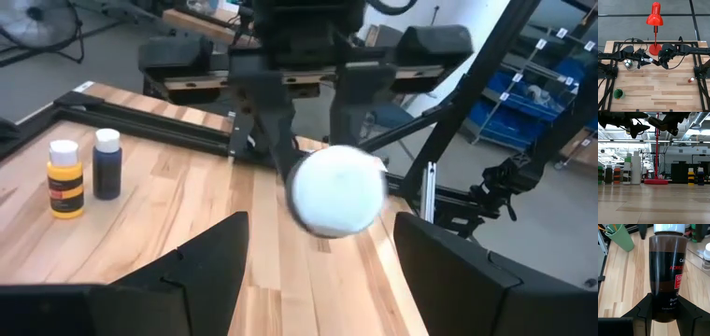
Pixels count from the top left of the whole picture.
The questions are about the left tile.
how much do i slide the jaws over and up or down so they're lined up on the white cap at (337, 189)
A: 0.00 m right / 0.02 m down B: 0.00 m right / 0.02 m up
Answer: B
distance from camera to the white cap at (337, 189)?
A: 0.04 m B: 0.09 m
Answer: B
